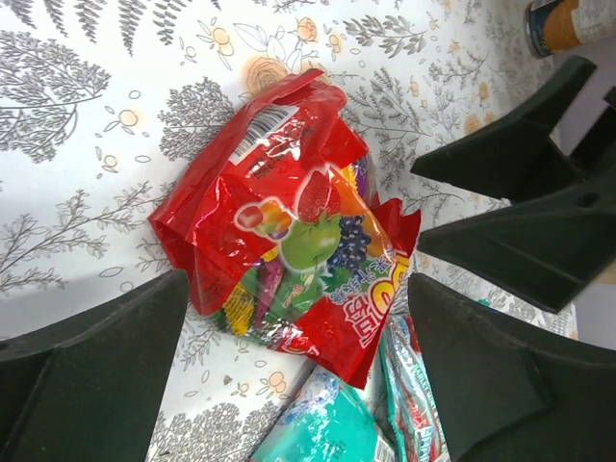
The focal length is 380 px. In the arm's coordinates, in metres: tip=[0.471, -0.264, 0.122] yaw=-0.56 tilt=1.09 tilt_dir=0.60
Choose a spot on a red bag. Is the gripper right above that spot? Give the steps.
Red bag: at (294, 267)
Where the gripper would land: (228, 275)
Gap right in the image ~ 0.036 m
Gap up in the image ~ 0.004 m
Image right, in the arm's axes = (cos(yaw), sin(yaw)) = (cos(-0.56), sin(-0.56)) = (0.847, -0.531)
Image up, in the arm's axes = (-sin(yaw), cos(yaw)) = (0.531, 0.847)
Move = gap right * image right + gap up * image up = 0.036 * (0.847, -0.531) + 0.004 * (0.531, 0.847) = (0.033, -0.016) m
Goal = tip + move = (0.471, -0.264) + (0.033, -0.016) = (0.504, -0.280) m
Length of the move = sqrt(0.033**2 + (-0.016)**2) = 0.037 m
Lined up (within 0.02 m)? 0.037 >= 0.02, so no
